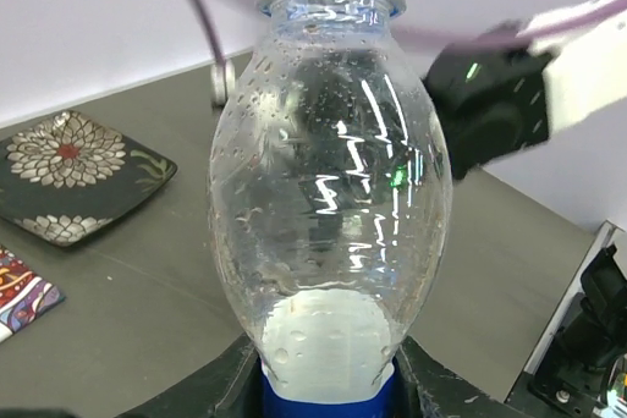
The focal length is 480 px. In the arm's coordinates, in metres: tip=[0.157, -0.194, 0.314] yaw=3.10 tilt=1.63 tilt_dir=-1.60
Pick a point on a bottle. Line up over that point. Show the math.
Bottle: at (330, 175)
Going straight down, the gripper lands at: (327, 329)
Error right in the image ≈ -0.013 m
Error up in the image ≈ -0.017 m, after correcting for the viewing angle (in raw pixels, the point is above the landing spot)
Image right, in the arm's axes = (cos(yaw), sin(yaw)) = (cos(3.10), sin(3.10)) = (-0.999, 0.042)
Image up, in the arm's axes = (-sin(yaw), cos(yaw)) = (-0.042, -0.999)
Move = error right · image right + error up · image up = -0.013 · (-0.999, 0.042) + (-0.017) · (-0.042, -0.999) = (0.014, 0.016) m
New position = tip + move = (0.157, -0.194) + (0.014, 0.016) = (0.171, -0.178) m
Distance to move = √(0.014² + 0.016²) = 0.021 m
Lined up to begin with (within 0.02 m)? 0.021 ≥ 0.02, so no
